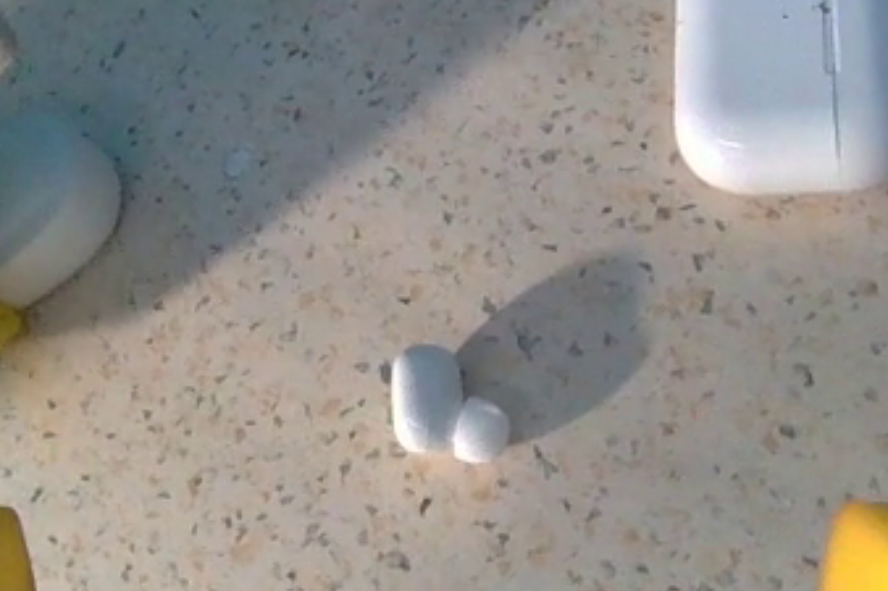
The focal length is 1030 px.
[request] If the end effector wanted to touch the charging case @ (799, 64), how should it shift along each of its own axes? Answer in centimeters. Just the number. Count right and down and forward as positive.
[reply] +6.9, -0.9, +10.7
